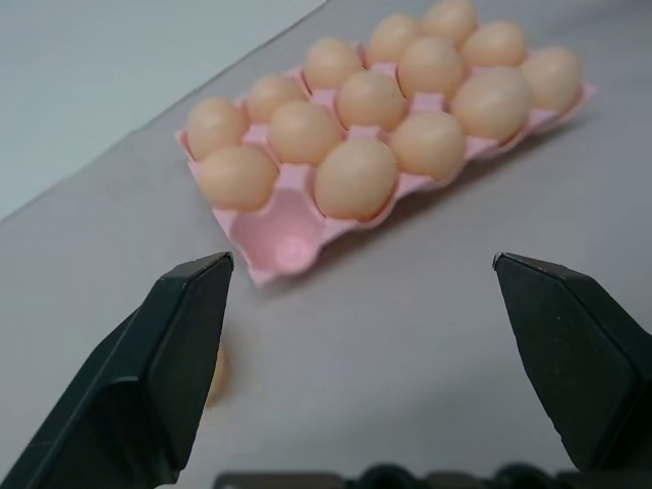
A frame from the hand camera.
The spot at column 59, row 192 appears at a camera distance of 28.4 cm.
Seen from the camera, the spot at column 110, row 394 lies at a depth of 5.8 cm.
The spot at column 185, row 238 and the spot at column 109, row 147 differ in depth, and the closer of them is the spot at column 185, row 238.
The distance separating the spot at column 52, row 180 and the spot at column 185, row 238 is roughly 13.7 cm.
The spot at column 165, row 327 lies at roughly 6.5 cm from the camera.
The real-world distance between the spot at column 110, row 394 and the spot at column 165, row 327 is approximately 1.2 cm.
